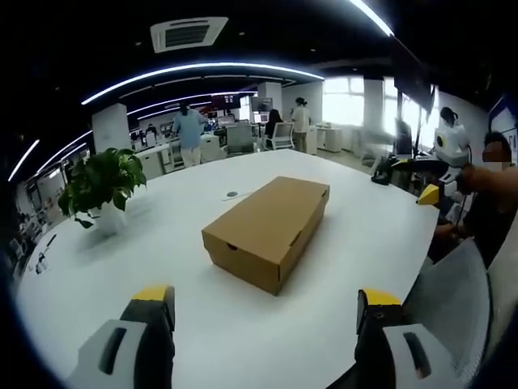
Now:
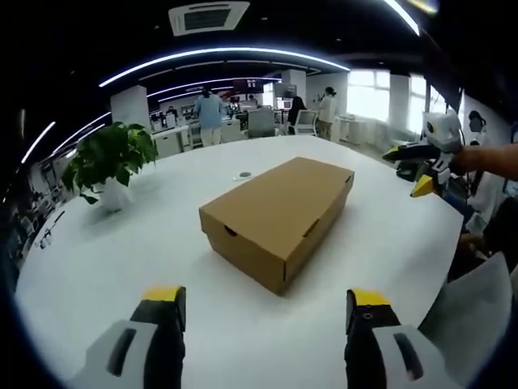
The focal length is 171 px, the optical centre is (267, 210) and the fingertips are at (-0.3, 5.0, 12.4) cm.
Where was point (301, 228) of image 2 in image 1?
[288, 239]
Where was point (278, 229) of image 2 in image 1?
[270, 242]
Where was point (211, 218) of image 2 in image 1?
[214, 237]
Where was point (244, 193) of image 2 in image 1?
[238, 214]
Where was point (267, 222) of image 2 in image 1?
[260, 237]
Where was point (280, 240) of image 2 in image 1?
[273, 249]
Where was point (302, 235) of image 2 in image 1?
[289, 244]
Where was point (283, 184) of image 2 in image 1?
[269, 205]
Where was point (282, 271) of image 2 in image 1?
[276, 274]
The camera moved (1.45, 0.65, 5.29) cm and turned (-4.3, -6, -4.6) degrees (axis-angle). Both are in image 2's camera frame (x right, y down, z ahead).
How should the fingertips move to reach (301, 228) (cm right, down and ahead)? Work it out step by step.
In image 1: (288, 239)
Lens distortion: small
Corrected for the turn = (288, 239) rotated by (4.3, 6, 4.6) degrees = (304, 229)
Parallax in x = 304 − 301 = 3 px, too small to triangulate
Depth ≈ 20.0 cm
Right of the camera ≈ 4.1 cm
Down from the camera ≈ 2.2 cm
Offset = (right, down, depth) − fingertips = (4.1, 2.2, 20.0) − (-0.3, 5.0, 12.4) = (4.4, -2.8, 7.6) cm
Is that point where the fingertips would close? no
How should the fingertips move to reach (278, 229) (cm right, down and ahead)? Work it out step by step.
In image 1: (270, 242)
Lens distortion: small
Corrected for the turn = (270, 242) rotated by (4.3, 6, 4.6) degrees = (286, 230)
Parallax in x = 286 − 278 = 8 px, too small to triangulate
Depth ≈ 20.0 cm
Right of the camera = (x − centre x) × depth / focal length = (278 − 267) × 20.0 / 171 = 1.3 cm
Down from the camera = (y − centre y) × depth / focal length = (229 − 210) × 20.0 / 171 = 2.2 cm
Offset = (right, down, depth) − fingertips = (1.3, 2.2, 20.0) − (-0.3, 5.0, 12.4) = (1.6, -2.8, 7.6) cm
Is that point where the fingertips would close? no
